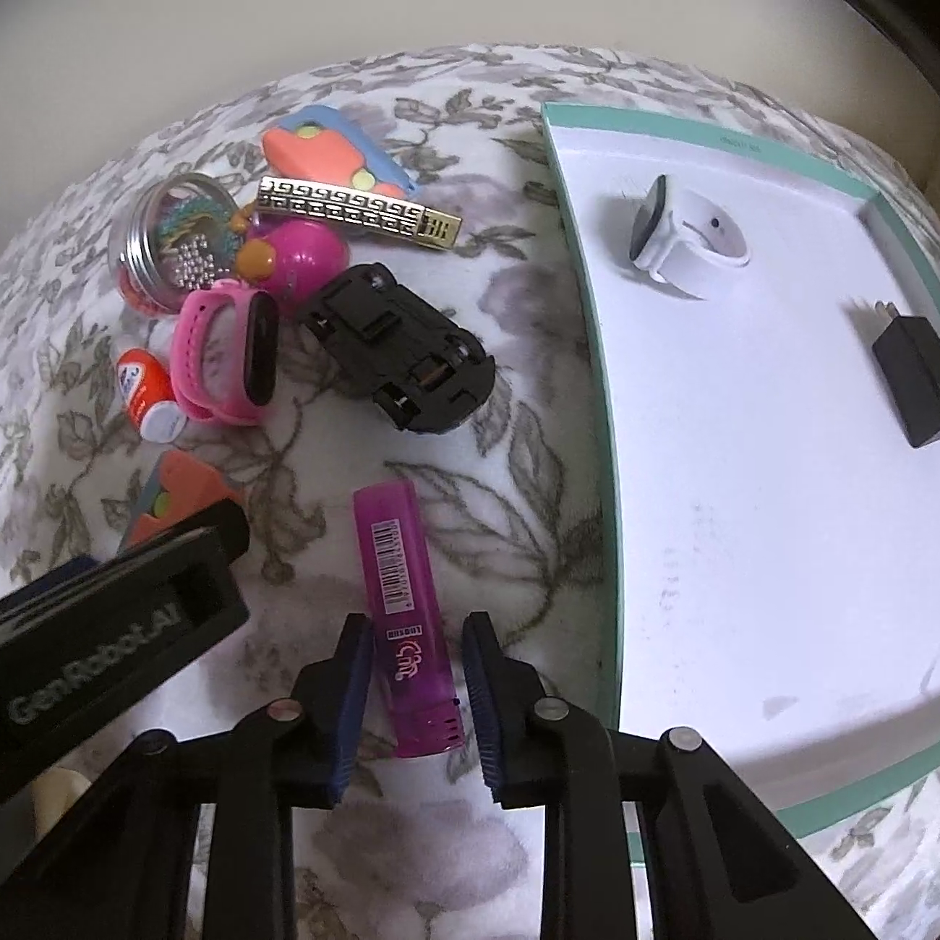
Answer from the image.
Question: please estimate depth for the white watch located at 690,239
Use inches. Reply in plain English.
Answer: The range from the camera to the white watch located at 690,239 is 4.2in.

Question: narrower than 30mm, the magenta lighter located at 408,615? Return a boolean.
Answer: True

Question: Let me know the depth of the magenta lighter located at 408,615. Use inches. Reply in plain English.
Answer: From where the picture was taken, the magenta lighter located at 408,615 is about 4.7in away.

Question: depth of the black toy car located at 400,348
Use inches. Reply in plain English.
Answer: In camera coordinates, the black toy car located at 400,348 has a depth of 5.0in.

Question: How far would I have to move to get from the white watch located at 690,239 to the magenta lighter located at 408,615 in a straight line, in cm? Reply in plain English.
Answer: In the real scene, the white watch located at 690,239 and the magenta lighter located at 408,615 are separated by 15.0cm, point to point.

